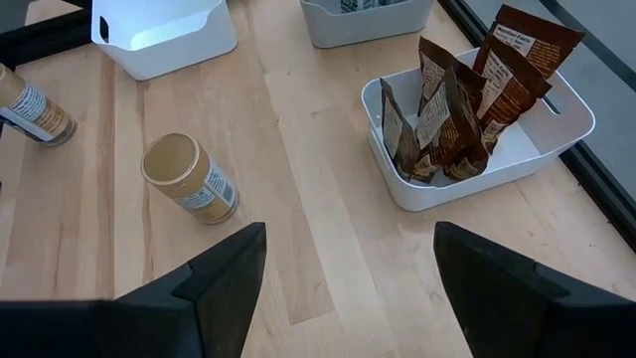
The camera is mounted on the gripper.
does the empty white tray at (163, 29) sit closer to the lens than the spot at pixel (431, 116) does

No.

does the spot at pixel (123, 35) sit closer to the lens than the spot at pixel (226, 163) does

No.

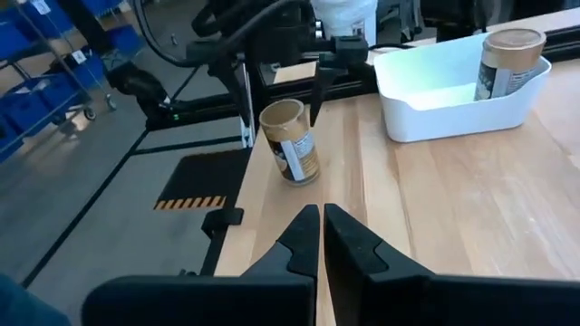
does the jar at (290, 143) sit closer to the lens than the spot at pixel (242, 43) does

No.

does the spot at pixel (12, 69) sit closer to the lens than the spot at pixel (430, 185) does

No.

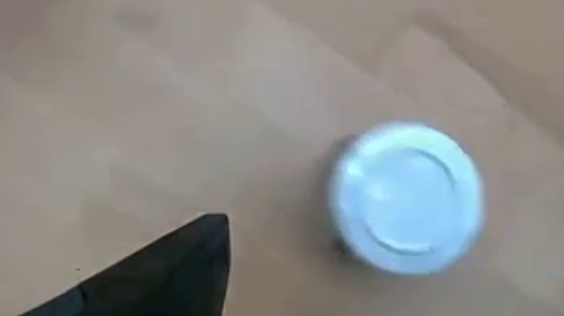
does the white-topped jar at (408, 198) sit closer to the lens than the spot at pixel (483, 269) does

Yes.

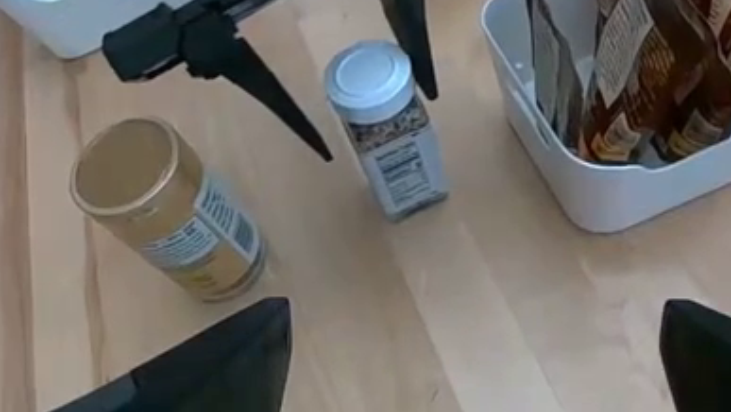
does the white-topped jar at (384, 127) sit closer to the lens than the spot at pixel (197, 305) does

Yes.

